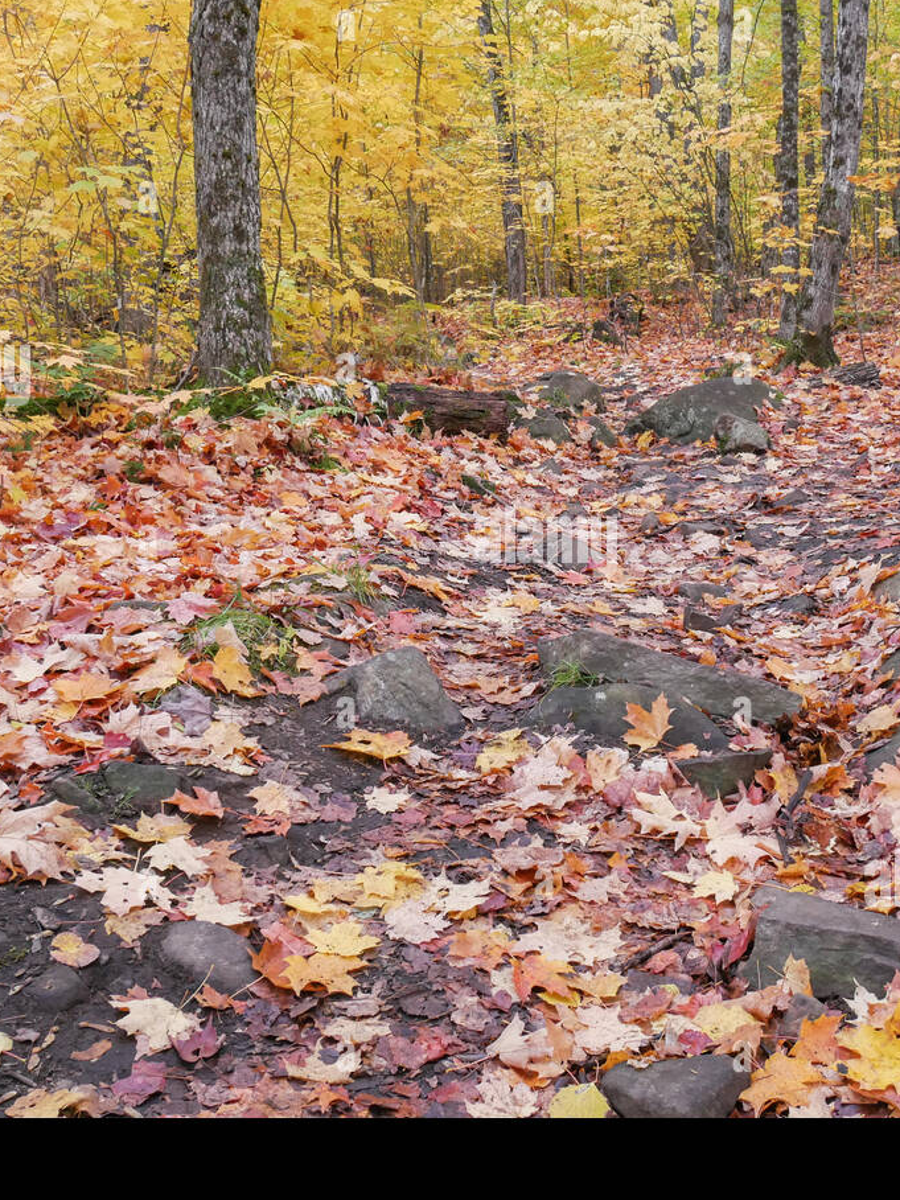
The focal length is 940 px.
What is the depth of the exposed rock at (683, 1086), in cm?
233.8
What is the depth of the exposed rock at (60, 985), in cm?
247.7
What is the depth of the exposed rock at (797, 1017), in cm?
263.7
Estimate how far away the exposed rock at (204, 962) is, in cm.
266.2
